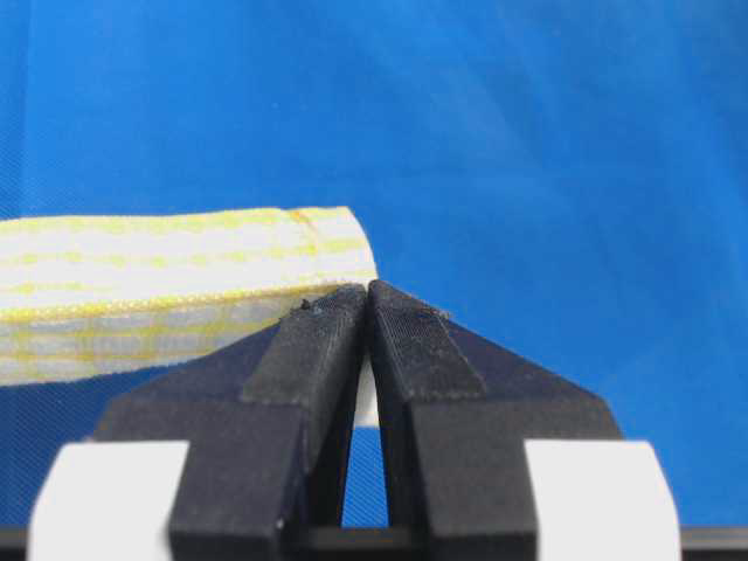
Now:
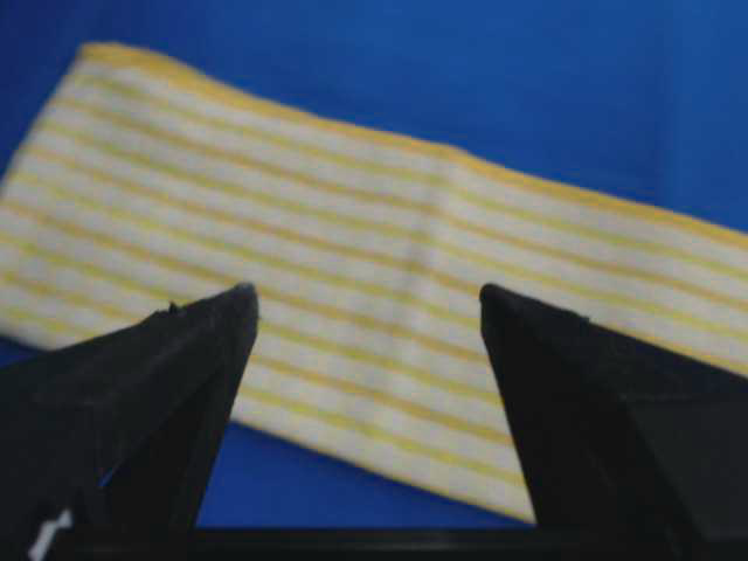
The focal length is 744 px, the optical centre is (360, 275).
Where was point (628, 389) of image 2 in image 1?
on the gripper
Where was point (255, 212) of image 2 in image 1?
out of view
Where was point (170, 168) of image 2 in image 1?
out of view
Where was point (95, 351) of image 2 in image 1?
on the gripper
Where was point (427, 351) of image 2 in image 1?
out of view
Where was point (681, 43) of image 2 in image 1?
[34, 17]
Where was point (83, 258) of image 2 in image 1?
out of view
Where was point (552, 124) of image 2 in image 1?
out of view
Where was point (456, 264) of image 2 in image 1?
out of view
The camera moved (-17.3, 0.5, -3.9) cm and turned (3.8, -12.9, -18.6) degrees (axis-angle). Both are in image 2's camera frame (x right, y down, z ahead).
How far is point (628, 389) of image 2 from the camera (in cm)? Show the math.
Match in image 1: it moves with the camera, so can't triangulate
Depth ≈ 8.8 cm
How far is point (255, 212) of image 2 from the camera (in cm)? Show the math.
Match in image 1: out of view, so can't triangulate
Depth ≈ 29.9 cm
